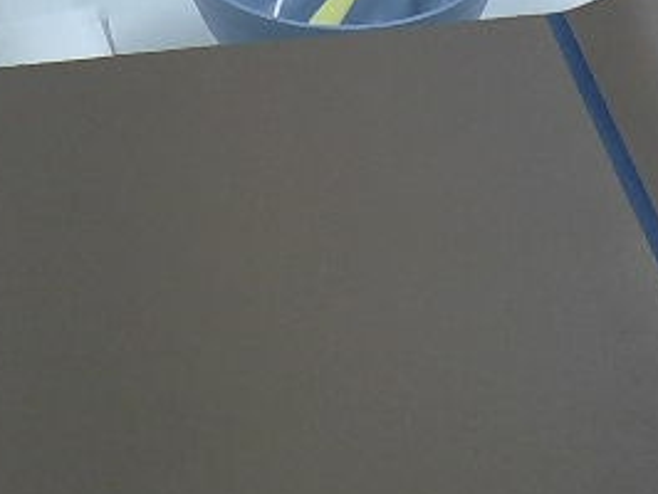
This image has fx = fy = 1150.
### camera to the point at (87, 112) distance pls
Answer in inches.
22.8 inches

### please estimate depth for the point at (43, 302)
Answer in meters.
0.500 meters

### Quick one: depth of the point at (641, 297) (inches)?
19.7 inches

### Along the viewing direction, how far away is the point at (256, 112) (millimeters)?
579 millimeters

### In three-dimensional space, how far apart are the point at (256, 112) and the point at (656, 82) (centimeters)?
20.4 centimeters

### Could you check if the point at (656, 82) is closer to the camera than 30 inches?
Yep

